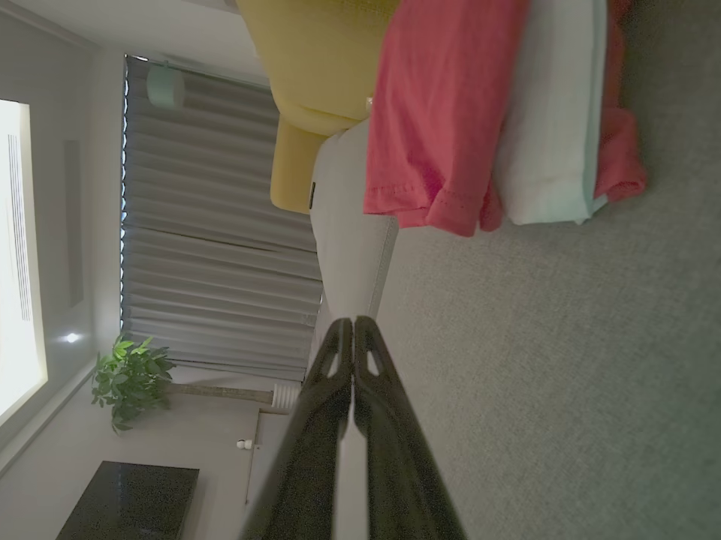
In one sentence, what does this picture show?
A dark two-fingered gripper reaches over a grey fabric surface holding folded red and white cloth, in a room seen sideways with yellow cushions, grey curtains, a green plant and a bright ceiling light.

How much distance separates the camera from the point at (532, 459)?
16.0 cm

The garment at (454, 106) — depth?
16.1 cm

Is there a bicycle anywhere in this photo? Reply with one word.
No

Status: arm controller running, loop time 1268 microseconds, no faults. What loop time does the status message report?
The reported loop time is 1268 microseconds.

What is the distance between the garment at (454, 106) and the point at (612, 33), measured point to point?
6.0 cm

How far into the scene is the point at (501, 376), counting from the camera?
18.9 cm

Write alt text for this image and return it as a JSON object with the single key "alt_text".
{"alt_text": "Sideways view past a dark gripper of folded red and white fabric on a grey surface, with curtains and a leafy plant behind."}

